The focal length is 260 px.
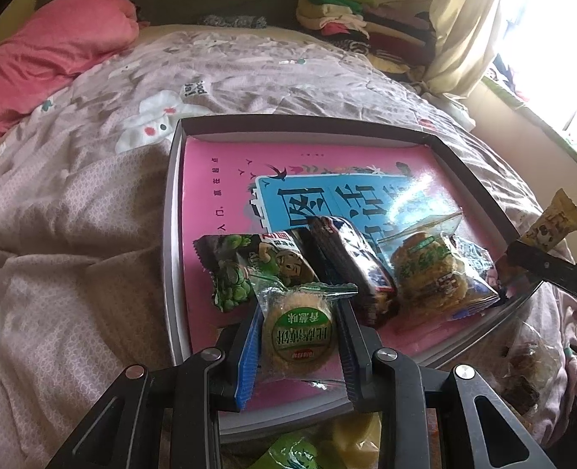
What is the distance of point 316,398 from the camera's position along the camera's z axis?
0.361 ft

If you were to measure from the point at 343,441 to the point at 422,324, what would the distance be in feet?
0.257

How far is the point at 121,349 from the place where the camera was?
0.345 ft

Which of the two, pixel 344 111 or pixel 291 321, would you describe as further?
pixel 344 111

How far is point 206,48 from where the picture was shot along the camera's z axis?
512 mm

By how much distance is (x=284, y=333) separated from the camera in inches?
3.99

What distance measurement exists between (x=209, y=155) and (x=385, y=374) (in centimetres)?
20.1

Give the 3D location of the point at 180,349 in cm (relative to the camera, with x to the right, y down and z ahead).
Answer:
(-4.6, 4.8, 9.6)

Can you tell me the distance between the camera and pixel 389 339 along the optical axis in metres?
0.133

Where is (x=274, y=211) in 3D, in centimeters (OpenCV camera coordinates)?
(-1.0, -1.6, 18.6)

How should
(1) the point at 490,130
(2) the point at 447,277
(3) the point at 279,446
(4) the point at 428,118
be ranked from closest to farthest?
(3) the point at 279,446
(2) the point at 447,277
(4) the point at 428,118
(1) the point at 490,130

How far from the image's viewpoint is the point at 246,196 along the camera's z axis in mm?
189

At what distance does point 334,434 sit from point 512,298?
181 millimetres

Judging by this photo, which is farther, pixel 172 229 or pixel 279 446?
pixel 172 229

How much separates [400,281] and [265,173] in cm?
13.5

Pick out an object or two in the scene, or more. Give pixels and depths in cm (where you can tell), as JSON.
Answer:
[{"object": "pink duvet", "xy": [42, 59]}, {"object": "shallow grey box", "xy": [173, 211], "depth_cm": 14.6}, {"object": "clear green-labelled wrapper", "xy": [297, 335]}, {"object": "green pea packet", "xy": [240, 274], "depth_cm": 12.0}, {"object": "clear cookie bag", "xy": [426, 270]}, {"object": "blue packet", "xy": [476, 282], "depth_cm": 12.7}]

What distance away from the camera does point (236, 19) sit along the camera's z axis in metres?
1.175

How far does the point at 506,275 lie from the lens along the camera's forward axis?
0.157 meters
